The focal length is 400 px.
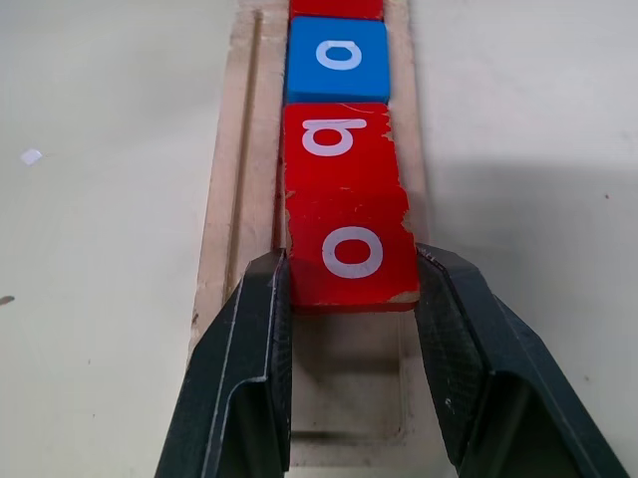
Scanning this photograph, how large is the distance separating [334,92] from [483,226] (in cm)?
5.9

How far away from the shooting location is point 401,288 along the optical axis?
0.086 meters

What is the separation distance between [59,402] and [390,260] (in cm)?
8.5

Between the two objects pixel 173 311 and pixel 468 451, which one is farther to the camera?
pixel 173 311

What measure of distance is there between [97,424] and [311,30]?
0.128 m

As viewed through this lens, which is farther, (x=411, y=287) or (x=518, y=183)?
(x=518, y=183)

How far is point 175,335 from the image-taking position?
0.316ft

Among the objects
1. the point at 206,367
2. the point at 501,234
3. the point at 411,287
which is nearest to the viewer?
the point at 206,367

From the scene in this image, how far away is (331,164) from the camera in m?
0.103

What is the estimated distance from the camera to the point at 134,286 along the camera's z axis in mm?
102

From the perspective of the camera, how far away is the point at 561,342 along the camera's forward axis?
0.099 meters

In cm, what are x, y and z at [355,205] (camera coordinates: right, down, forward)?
(1.0, -0.8, 9.7)

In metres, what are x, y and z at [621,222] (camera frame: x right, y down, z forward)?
(0.089, -0.005, 0.113)

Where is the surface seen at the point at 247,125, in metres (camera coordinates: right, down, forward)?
(-0.020, -0.034, 0.119)

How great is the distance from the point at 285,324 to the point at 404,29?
0.376 feet

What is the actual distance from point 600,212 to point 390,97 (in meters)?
0.071

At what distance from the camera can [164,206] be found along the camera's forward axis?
0.363 ft

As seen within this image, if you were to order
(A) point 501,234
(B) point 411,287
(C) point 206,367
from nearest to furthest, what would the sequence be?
1. (C) point 206,367
2. (B) point 411,287
3. (A) point 501,234

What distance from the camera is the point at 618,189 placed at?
117 millimetres

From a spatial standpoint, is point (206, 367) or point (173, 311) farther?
point (173, 311)

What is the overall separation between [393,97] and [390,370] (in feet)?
0.271

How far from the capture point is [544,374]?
0.191ft

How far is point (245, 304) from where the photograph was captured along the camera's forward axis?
71mm
